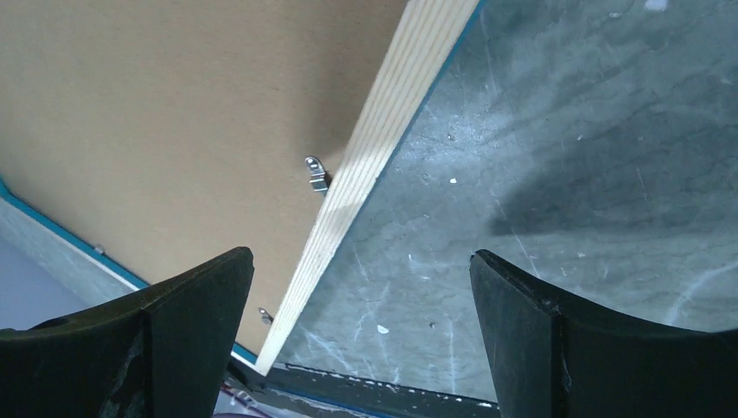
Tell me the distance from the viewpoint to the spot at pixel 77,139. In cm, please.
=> Close to 26.1 cm.
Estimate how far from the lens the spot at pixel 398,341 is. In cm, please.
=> Close to 25.4 cm.
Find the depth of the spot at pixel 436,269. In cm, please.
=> Maybe 18.7 cm.
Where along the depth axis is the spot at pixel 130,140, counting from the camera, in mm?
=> Around 231 mm.
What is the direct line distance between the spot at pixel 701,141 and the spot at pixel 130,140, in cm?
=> I'd say 27.4 cm.
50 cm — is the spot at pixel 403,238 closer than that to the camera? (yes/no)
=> Yes
